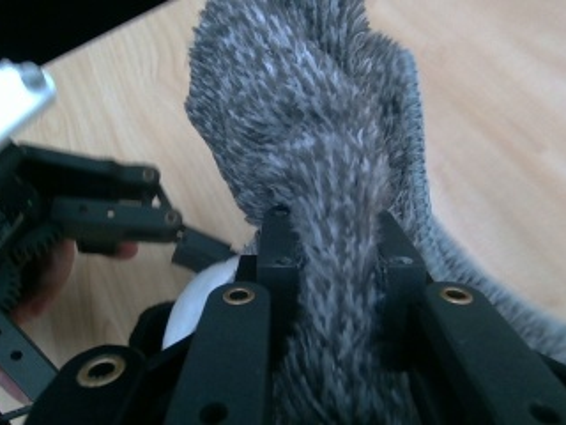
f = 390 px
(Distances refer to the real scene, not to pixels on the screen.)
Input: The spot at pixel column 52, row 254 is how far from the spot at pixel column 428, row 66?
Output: 260 millimetres.
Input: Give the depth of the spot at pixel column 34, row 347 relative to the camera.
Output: 129 millimetres.
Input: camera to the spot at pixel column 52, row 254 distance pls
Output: 168 millimetres.
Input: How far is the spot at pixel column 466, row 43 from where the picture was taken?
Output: 274 millimetres.
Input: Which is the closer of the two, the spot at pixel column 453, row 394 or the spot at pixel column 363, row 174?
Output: The spot at pixel column 453, row 394.
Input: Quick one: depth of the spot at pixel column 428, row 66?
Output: 271 millimetres.
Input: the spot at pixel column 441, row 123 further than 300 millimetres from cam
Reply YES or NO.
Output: NO.
